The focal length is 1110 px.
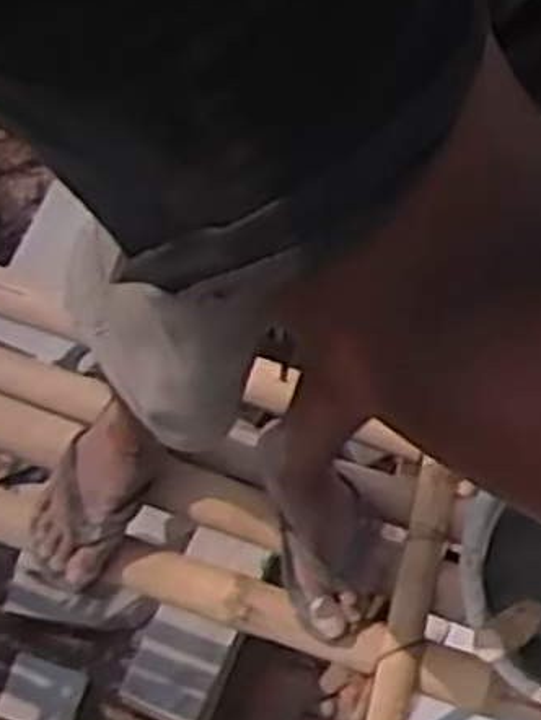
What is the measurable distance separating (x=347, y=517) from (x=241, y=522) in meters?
0.159

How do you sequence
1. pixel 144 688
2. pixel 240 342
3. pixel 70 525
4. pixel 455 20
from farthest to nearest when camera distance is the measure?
pixel 144 688 > pixel 70 525 > pixel 240 342 > pixel 455 20

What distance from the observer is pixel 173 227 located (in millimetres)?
244

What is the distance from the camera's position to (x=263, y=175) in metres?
0.223

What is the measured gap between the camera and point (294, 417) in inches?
46.25

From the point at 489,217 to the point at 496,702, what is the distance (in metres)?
1.043

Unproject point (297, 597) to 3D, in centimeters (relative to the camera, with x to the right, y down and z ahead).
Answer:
(2.9, 26.2, 122.1)

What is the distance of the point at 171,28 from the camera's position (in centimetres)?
20.6

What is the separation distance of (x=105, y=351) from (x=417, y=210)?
642 mm

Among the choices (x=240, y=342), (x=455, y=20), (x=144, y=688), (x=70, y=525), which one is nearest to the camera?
(x=455, y=20)

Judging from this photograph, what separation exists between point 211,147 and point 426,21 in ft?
0.155

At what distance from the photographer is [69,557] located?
3.956ft

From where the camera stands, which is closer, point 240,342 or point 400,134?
point 400,134

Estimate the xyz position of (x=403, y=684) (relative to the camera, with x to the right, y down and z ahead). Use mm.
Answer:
(145, 354, 1206)

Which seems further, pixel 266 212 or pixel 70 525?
pixel 70 525

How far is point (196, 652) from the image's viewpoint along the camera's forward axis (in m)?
2.855

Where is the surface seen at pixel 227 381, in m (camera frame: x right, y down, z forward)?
(-0.028, 0.014, 0.724)

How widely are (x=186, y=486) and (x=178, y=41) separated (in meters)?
1.055

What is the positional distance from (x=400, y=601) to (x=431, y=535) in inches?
3.58

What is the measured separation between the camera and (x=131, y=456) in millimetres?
1222

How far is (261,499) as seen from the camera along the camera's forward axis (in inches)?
49.75

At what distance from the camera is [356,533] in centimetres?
122.0

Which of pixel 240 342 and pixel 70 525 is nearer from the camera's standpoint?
pixel 240 342
